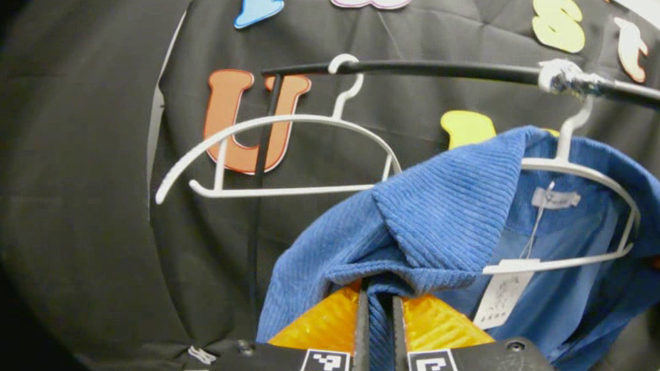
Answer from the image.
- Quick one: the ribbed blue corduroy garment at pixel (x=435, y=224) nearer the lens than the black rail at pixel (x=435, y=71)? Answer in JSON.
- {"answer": true}
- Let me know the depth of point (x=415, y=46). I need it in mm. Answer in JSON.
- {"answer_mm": 513}
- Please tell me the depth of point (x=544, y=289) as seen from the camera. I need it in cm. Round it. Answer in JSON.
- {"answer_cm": 14}
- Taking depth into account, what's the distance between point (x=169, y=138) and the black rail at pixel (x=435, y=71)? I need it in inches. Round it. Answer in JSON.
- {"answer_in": 31}
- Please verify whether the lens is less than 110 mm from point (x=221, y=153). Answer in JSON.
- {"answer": false}
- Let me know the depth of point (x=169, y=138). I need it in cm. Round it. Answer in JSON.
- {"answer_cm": 71}
